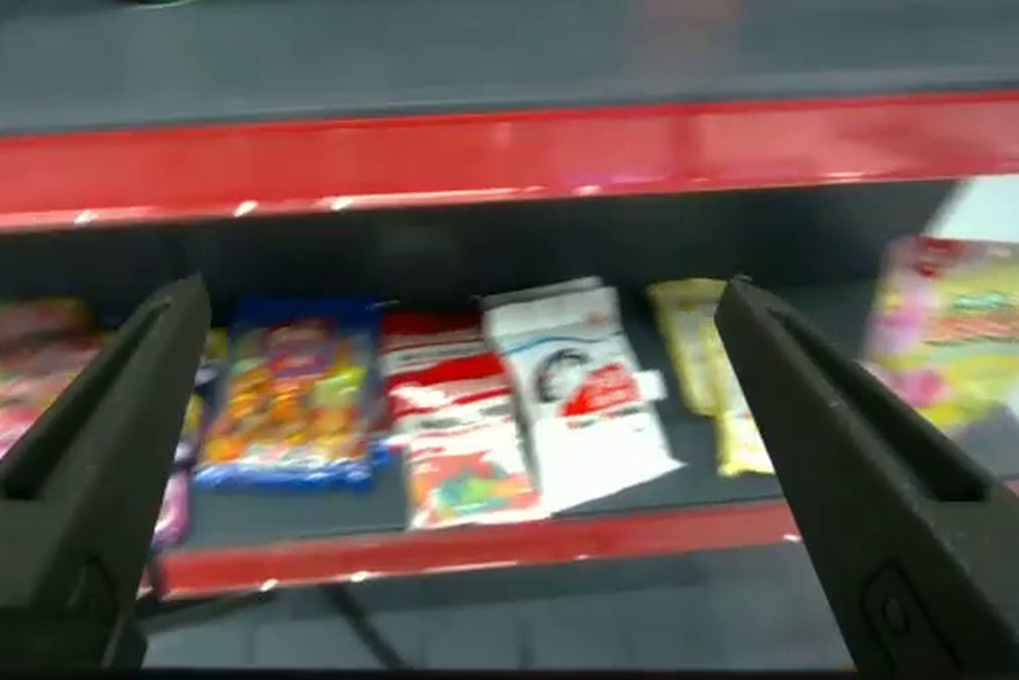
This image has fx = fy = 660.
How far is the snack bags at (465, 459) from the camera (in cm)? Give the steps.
Real size ≈ 16.2 cm
Edges: (444, 362), (479, 523)
Apparent size = sqrt((479 - 444)^2 + (523 - 362)^2) = 165 px
Depth = focal length * real size / apparent size = 660 * 16.2 / 165 = 64.8 cm
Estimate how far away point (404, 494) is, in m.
0.61
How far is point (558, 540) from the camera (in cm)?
61.6
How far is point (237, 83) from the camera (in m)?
0.32
